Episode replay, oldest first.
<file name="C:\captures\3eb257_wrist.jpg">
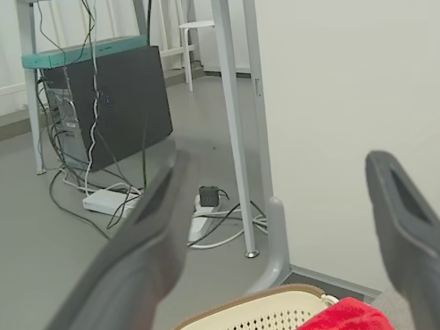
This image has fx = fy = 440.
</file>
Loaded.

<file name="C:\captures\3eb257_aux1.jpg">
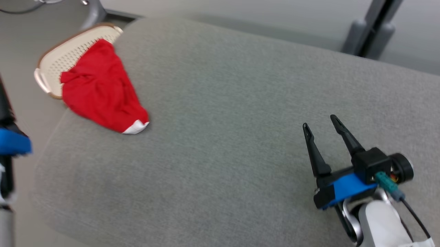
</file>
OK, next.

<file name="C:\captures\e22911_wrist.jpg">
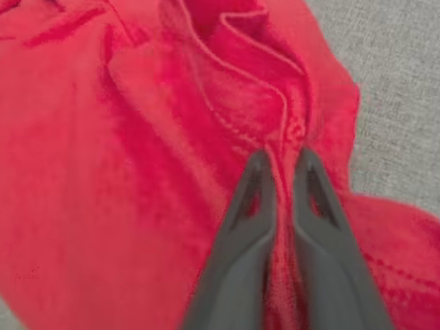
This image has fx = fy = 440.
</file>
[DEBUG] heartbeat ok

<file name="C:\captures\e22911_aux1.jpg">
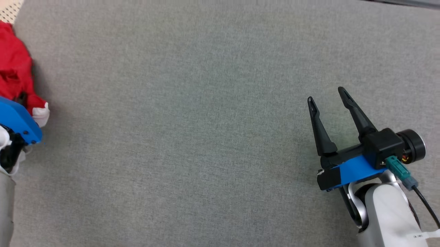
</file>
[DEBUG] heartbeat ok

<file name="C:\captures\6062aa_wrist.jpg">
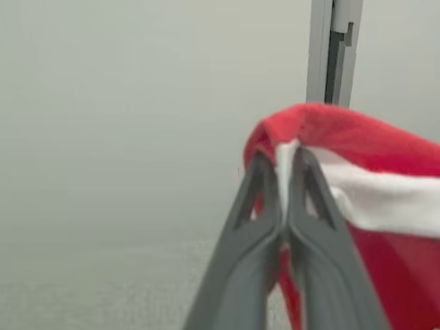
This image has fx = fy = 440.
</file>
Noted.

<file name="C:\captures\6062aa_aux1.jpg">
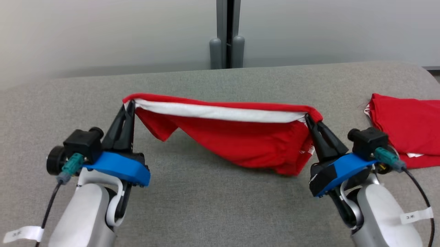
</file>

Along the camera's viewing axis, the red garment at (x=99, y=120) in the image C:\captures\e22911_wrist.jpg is 15 centimeters out.
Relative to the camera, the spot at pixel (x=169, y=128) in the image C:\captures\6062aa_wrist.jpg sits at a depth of 62 centimeters.
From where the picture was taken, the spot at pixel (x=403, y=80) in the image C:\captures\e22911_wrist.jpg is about 15 centimeters away.
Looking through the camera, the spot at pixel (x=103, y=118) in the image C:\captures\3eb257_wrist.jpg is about 179 centimeters away.
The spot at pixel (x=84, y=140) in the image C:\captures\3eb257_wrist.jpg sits 176 centimeters from the camera.
